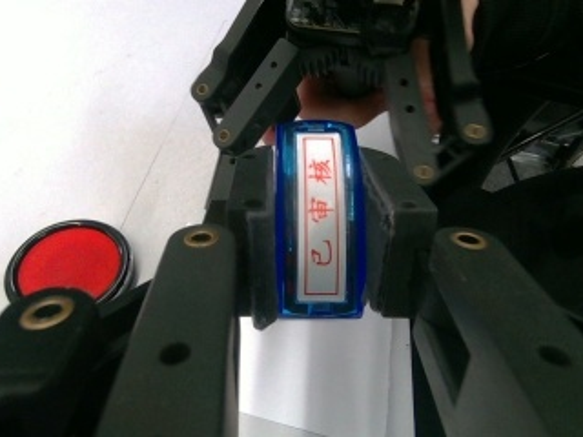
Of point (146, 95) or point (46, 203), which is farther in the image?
point (146, 95)

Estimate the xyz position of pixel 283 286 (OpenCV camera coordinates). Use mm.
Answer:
(-2, 16, 95)

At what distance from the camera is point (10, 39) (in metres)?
0.367

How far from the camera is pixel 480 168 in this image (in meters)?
0.438

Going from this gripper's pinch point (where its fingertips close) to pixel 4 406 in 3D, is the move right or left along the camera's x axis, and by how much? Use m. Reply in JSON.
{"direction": "left", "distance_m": 0.036}

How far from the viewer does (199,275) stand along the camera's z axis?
0.226 ft

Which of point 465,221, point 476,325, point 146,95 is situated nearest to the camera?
point 476,325

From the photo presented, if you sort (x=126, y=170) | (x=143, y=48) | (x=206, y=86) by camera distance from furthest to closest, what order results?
(x=143, y=48), (x=126, y=170), (x=206, y=86)

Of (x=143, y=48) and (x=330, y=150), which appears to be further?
(x=143, y=48)

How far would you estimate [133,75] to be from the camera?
1.190 feet

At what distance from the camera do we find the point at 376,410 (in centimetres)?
22.1

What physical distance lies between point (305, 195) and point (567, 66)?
0.320 metres

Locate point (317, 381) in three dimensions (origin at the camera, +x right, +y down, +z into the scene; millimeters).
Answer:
(15, 93, 226)

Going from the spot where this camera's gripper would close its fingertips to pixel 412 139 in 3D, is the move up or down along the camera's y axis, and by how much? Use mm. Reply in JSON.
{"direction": "up", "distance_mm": 24}

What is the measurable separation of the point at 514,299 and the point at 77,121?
34.2 cm

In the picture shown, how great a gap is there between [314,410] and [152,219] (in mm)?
162

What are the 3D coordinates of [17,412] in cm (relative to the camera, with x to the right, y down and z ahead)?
(-3.2, 2.3, 4.6)

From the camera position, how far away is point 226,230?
0.083 meters

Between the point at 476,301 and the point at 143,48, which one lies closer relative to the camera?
the point at 476,301

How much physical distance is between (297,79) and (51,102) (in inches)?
10.37

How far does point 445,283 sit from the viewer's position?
0.242ft

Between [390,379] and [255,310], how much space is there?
173 millimetres

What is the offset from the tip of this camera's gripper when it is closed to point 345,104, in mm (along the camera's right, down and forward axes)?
(24, -53, 92)

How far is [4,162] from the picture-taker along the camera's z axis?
11.11 inches

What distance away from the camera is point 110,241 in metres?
0.245

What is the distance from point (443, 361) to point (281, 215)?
4.6 centimetres

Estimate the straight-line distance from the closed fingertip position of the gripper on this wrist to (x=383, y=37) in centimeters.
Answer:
8.1
